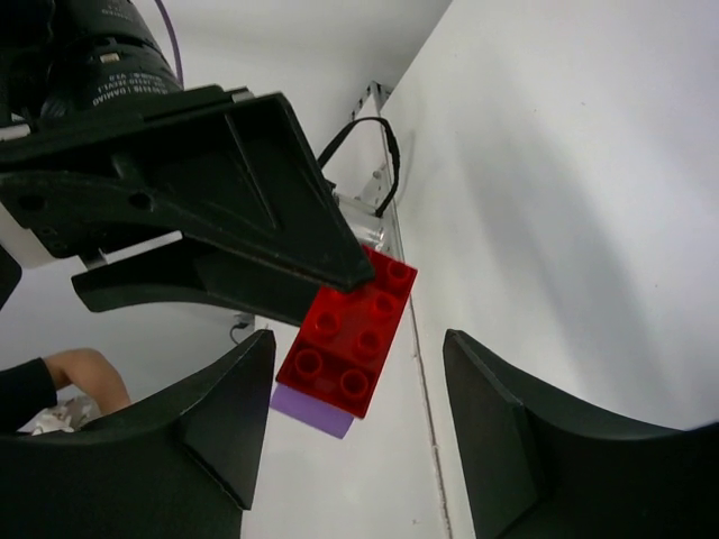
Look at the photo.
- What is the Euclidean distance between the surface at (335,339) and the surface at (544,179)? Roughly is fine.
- approx. 32 centimeters
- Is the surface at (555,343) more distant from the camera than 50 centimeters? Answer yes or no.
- no
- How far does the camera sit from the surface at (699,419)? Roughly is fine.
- approx. 25 centimeters
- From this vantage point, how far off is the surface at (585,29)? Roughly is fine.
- approx. 40 centimeters
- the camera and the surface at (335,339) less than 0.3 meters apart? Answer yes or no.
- yes
